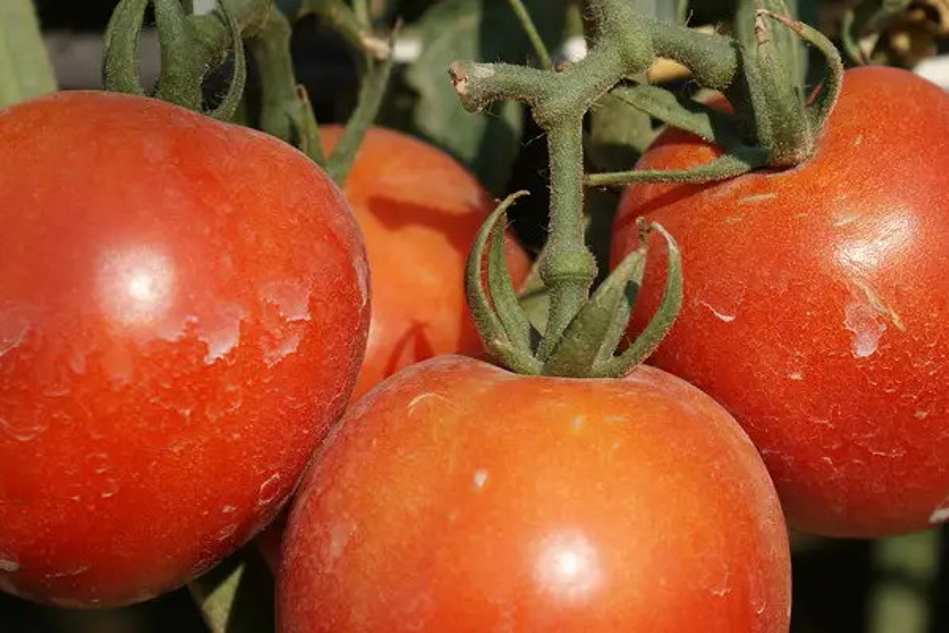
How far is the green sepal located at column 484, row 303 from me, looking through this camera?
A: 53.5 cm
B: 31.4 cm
B
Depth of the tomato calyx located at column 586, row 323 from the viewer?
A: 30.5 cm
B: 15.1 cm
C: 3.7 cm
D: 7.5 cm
A
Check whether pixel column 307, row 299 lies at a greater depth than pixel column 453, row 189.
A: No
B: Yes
A
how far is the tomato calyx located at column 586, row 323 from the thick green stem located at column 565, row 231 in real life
2.0 cm
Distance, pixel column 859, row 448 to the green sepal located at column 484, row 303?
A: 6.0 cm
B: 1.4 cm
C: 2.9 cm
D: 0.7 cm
A
